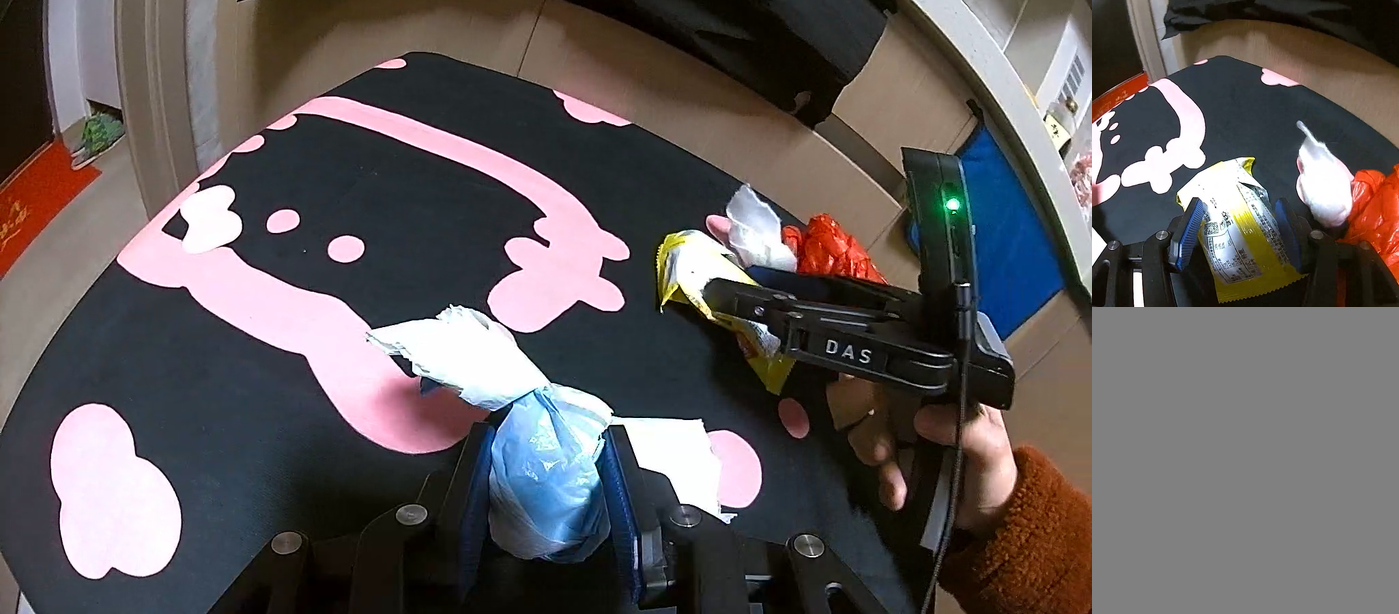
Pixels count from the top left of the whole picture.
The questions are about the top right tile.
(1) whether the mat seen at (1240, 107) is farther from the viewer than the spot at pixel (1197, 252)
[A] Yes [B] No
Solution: [A]
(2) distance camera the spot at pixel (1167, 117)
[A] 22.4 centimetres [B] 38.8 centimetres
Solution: [A]
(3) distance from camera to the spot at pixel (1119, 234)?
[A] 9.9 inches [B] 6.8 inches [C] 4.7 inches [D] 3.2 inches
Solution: [C]
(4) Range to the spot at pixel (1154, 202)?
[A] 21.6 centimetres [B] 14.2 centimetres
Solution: [B]
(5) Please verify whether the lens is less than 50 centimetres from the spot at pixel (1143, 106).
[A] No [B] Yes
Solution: [B]
